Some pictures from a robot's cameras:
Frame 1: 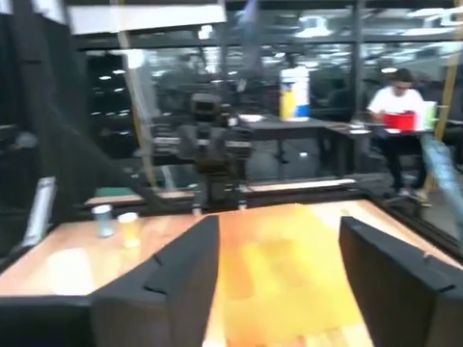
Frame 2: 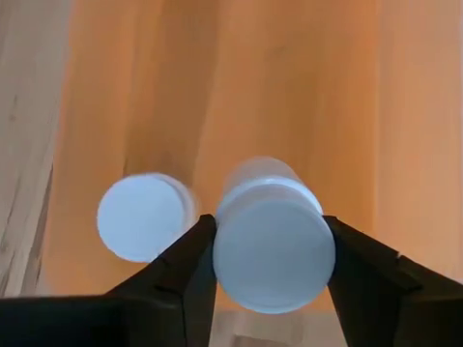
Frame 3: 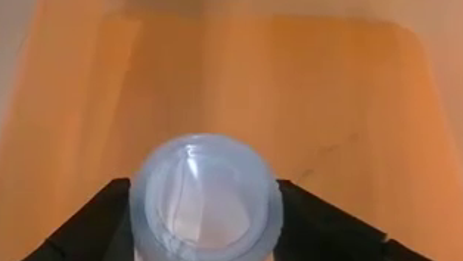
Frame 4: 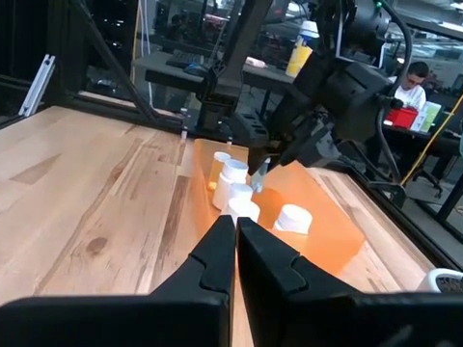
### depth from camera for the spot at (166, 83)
44 in

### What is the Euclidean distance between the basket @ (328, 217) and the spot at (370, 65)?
8 in

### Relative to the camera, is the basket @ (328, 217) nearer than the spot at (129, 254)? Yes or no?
no

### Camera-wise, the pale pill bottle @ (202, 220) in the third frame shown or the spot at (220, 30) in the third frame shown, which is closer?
the pale pill bottle @ (202, 220) in the third frame shown

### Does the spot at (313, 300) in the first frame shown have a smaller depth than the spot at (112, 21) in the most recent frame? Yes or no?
yes

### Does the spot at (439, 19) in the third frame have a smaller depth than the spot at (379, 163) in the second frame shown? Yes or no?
no

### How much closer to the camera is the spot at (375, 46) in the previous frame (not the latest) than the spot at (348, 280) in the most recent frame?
6 in

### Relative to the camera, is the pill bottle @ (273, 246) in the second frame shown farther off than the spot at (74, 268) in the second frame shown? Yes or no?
no

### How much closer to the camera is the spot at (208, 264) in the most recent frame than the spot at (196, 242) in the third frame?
1 in

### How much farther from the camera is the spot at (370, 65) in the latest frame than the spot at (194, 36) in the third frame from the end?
6 in

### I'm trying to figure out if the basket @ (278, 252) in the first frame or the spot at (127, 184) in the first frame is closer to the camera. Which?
the basket @ (278, 252) in the first frame

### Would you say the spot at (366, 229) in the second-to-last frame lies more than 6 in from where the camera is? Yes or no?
no

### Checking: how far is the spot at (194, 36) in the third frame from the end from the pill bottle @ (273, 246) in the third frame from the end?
7 in

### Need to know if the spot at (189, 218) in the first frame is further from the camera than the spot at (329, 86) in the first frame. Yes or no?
no

